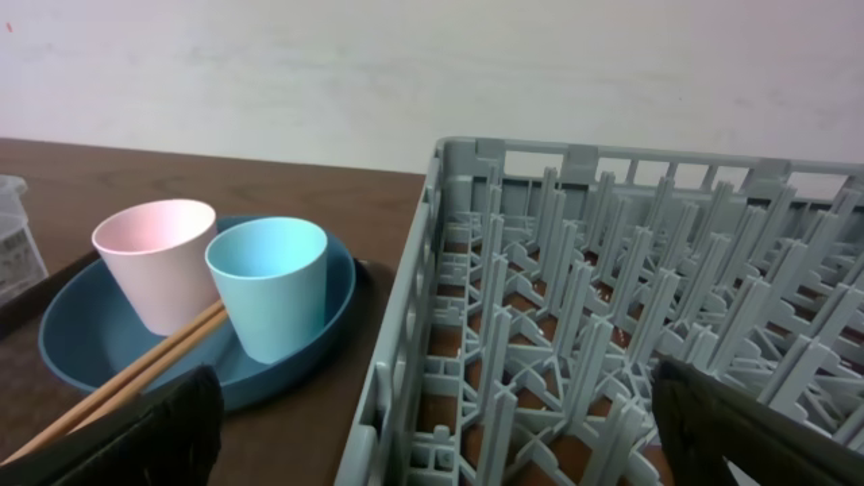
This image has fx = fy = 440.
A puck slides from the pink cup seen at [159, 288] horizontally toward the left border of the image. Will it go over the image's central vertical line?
No.

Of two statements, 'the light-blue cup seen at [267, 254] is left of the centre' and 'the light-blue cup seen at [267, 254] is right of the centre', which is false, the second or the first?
The second.

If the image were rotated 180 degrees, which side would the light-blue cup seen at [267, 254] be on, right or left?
Right.

